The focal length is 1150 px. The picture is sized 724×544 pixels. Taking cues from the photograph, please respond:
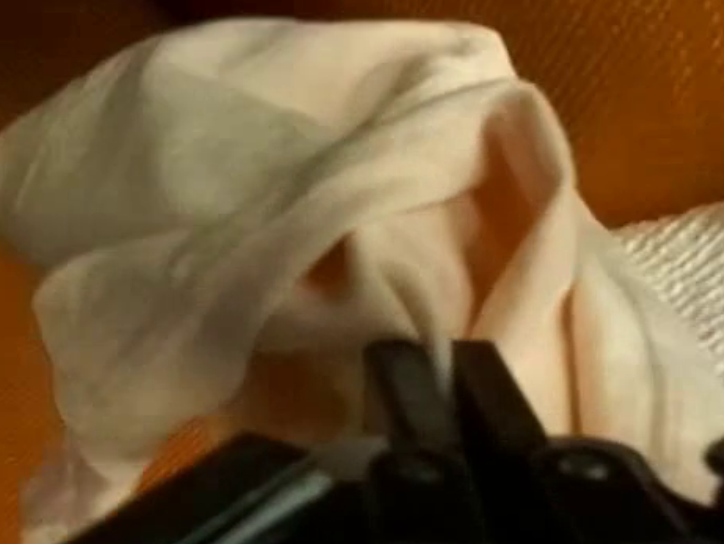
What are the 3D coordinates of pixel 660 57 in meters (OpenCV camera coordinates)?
(0.095, -0.069, 0.385)

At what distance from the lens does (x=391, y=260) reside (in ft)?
0.58

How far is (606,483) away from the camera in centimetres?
12.5

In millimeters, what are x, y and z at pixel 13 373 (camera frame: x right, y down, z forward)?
(-215, 63, 693)

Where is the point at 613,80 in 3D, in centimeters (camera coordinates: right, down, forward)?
(8.3, -6.4, 39.9)

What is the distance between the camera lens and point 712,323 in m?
0.39

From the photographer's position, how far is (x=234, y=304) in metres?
0.18

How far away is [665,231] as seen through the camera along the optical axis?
0.40 metres

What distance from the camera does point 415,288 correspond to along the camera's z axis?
0.576 feet

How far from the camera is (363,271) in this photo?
0.17 metres

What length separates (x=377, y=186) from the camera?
17.6 centimetres

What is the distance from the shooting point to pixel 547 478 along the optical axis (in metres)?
0.12
